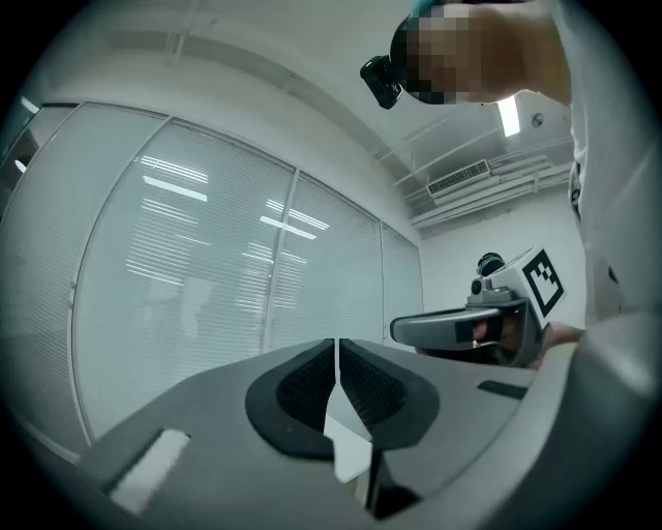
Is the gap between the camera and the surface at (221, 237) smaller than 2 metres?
Yes
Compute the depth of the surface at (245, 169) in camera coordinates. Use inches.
Roughly 34.8 inches.
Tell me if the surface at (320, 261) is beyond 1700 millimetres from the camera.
No
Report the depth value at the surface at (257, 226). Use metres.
Close to 0.881 metres.
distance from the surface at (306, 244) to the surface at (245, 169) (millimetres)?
The distance is about 681 millimetres.
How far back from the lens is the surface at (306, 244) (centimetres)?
Its depth is about 107.6 centimetres.
